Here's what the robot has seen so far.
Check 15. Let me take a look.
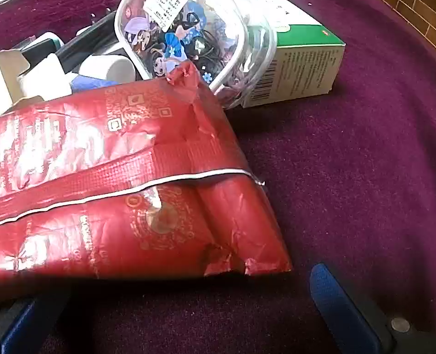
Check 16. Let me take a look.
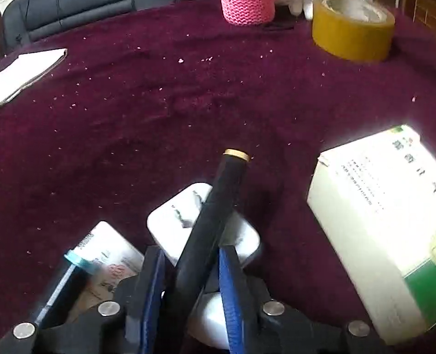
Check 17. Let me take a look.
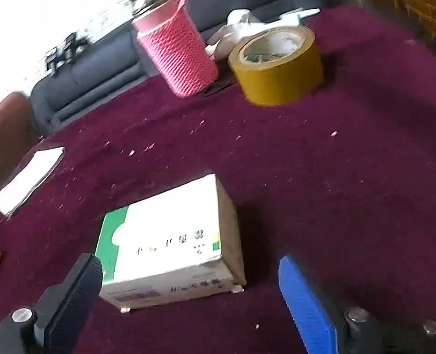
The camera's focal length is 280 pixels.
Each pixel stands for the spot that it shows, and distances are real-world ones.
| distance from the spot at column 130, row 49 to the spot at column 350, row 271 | 55 inches |
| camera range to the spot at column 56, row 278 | 10 inches |
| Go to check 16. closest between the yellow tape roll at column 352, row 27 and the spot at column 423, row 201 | The spot at column 423, row 201 |
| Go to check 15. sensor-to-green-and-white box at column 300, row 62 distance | 6 inches |
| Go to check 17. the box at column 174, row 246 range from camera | 7 inches |
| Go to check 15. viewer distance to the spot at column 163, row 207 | 3 inches |
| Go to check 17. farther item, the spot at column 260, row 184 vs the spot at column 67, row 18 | The spot at column 67, row 18 |
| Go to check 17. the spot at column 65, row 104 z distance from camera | 55 inches |
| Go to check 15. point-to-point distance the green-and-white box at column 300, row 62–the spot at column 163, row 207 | 5 inches |
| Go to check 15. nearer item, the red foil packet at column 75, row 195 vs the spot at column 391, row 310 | The red foil packet at column 75, row 195 |
